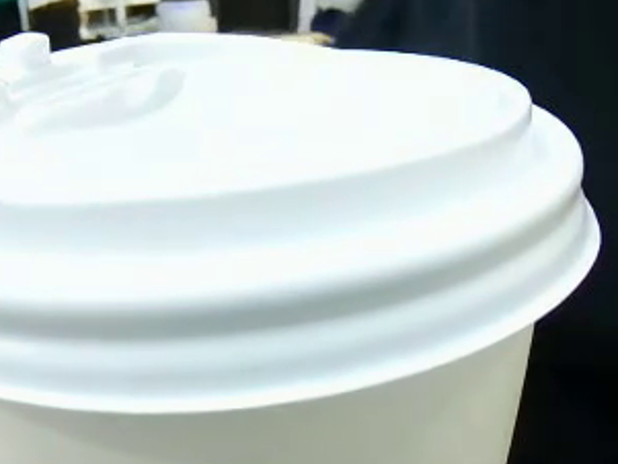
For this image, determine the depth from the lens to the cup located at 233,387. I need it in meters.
Close to 0.058 meters.
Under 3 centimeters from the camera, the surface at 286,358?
Nope
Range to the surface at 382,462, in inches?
That's 2.8 inches.
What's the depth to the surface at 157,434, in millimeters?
Depth: 64 millimeters.
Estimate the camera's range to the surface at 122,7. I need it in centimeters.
About 463.8 centimeters.
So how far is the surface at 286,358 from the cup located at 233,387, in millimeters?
Just about 5 millimeters.
